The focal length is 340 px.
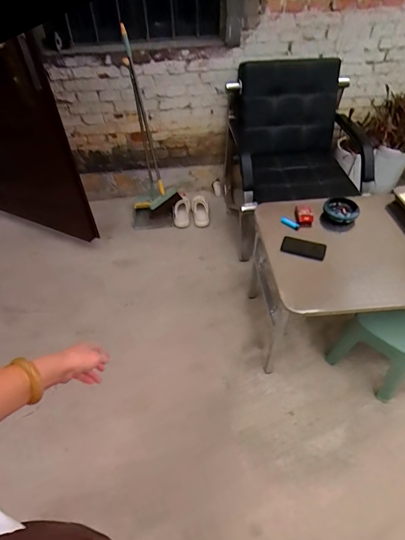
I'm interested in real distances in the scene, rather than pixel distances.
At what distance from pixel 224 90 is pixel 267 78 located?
0.782ft

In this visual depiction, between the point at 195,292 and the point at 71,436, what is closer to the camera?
the point at 71,436

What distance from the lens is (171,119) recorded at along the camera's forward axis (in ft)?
6.039

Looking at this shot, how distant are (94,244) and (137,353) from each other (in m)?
0.834

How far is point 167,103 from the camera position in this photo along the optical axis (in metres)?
1.751

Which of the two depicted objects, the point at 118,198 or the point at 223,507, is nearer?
the point at 223,507

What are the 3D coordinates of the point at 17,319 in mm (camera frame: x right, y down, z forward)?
(-1007, 268, 1834)

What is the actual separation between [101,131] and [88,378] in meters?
1.726

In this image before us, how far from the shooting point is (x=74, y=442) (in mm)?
1297

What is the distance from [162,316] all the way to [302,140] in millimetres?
1195

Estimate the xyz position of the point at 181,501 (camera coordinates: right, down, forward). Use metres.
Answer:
(-0.073, 0.799, 1.167)

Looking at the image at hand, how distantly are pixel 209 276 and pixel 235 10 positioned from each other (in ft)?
4.114

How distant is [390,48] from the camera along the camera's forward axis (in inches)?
67.52

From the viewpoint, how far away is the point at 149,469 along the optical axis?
1251 millimetres

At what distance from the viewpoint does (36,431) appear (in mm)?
1293

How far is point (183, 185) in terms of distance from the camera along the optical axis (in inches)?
84.96

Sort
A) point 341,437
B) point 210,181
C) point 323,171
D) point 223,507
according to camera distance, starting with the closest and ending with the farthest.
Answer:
point 223,507
point 341,437
point 323,171
point 210,181

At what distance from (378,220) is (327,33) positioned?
3.399 feet

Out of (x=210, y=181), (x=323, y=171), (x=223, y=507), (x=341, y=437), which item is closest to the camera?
(x=223, y=507)

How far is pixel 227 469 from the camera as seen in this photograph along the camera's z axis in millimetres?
1223

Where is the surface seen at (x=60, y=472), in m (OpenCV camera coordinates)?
(-0.512, 0.733, 1.220)

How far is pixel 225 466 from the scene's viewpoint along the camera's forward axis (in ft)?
4.037

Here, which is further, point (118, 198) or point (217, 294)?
point (118, 198)
